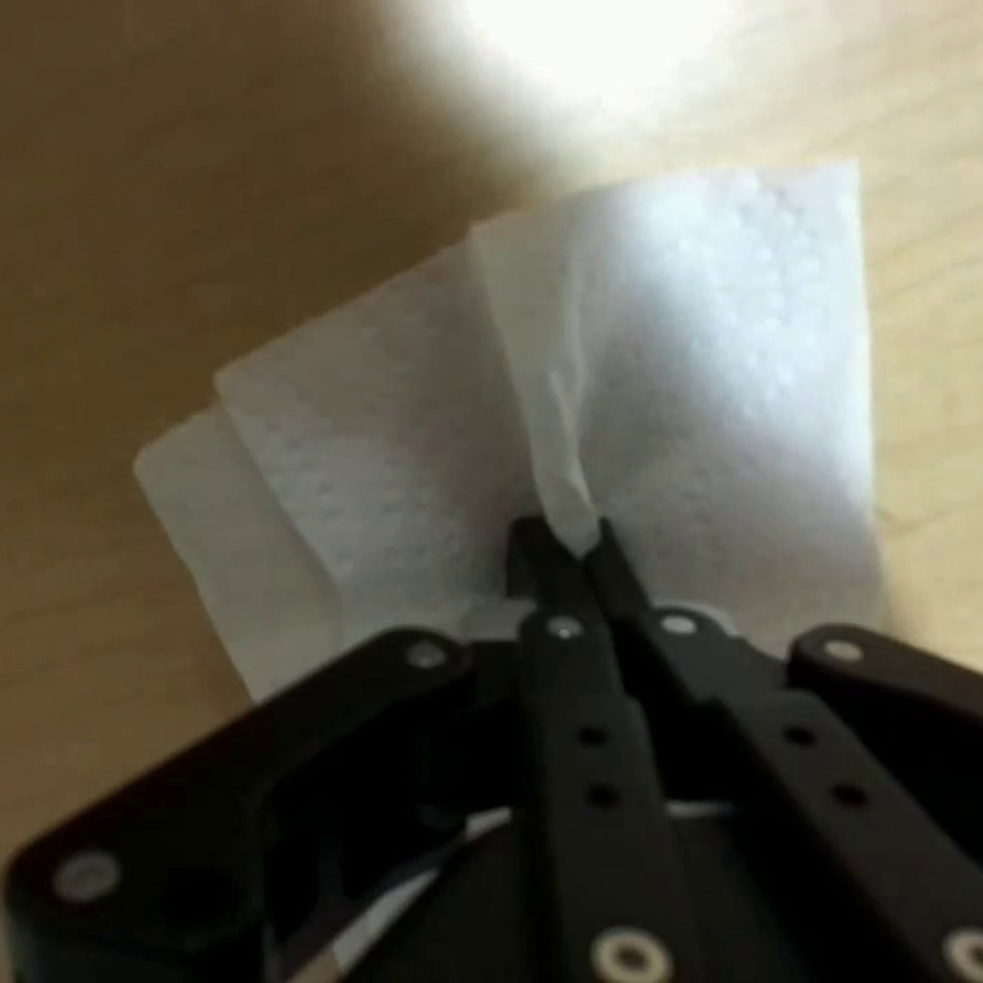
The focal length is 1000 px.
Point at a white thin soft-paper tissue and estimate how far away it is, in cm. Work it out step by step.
Position in the image: (727, 367)
Opposite edges: (135, 469), (870, 398)
Apparent span = √((870 - 135)² + (469 - 398)²) = 738 px
Real span ≈ 12.4 cm
Distance from the camera = focal length × real span / apparent span = 1000 × 12.4 / 738 = 16.8 cm
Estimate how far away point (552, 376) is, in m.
0.162
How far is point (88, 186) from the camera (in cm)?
15.8
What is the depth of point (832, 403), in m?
0.169
